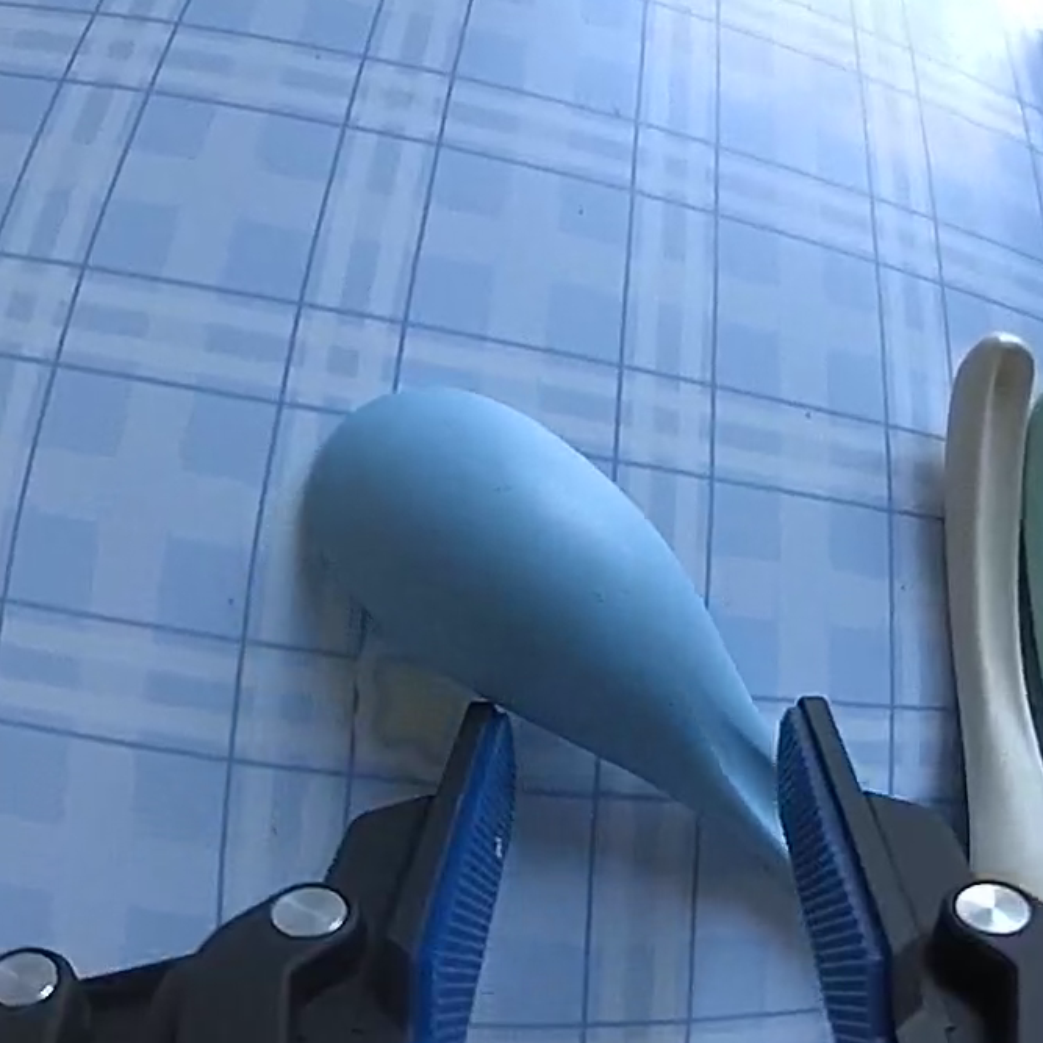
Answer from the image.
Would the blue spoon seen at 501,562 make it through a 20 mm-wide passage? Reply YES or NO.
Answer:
NO
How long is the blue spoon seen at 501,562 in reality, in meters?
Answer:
Probably 0.066 m.
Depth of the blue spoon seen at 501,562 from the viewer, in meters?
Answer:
The depth is 0.118 m.
